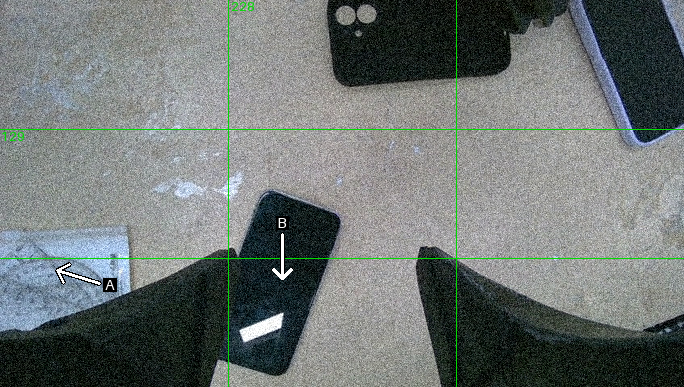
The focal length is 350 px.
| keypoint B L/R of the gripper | left |
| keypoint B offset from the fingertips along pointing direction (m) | 0.058 |
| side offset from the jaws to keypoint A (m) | left: 0.215 |
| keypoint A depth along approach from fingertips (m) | 0.055 |
